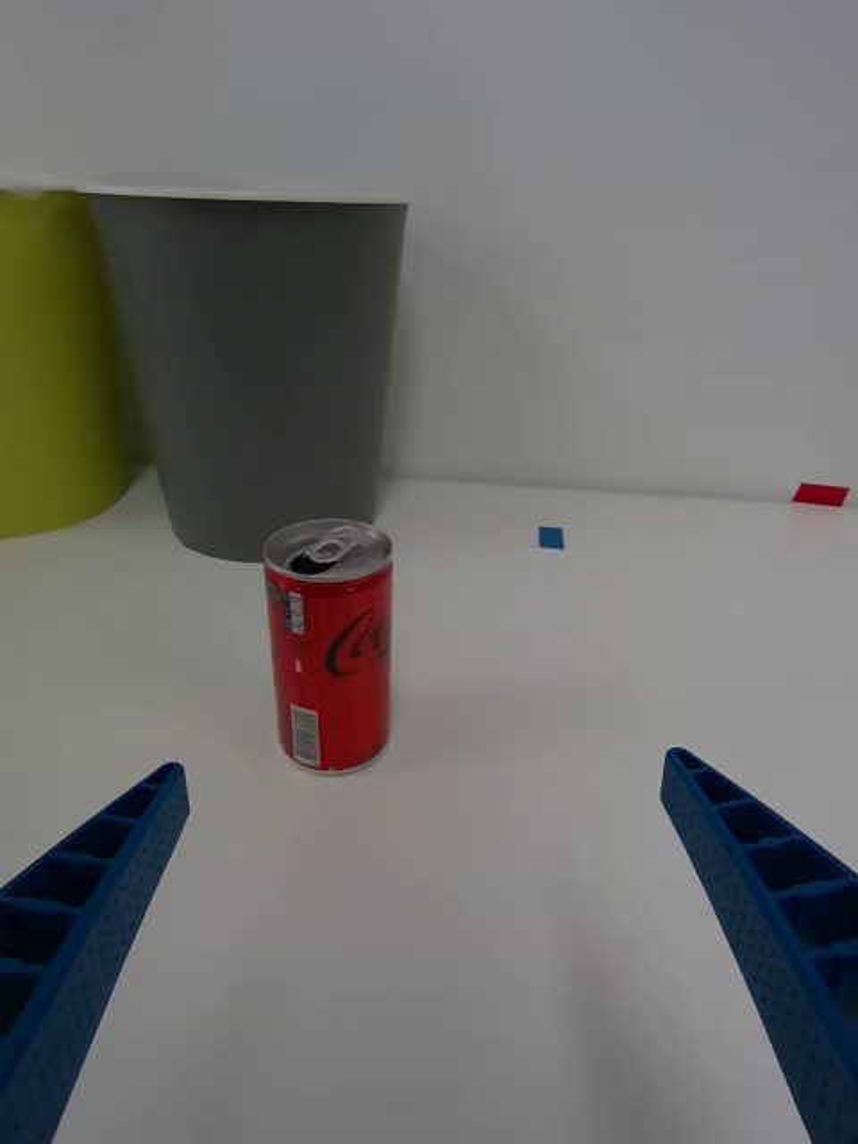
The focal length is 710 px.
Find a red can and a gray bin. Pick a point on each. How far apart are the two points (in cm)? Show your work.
Red can: pixel (329, 601), depth ≈ 26.9 cm
Gray bin: pixel (258, 367), depth ≈ 42.0 cm
Offset across the image ≈ 14.9 cm
Depth offset = 42.0 - 26.9 = 15.1 cm
Straight-line distance = sqrt(offset across the image^2 + depth offset^2) = sqrt(14.9^2 + 15.1^2) = 21.2 cm
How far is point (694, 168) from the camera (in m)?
0.510
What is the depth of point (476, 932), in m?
0.252
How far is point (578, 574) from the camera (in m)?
0.497
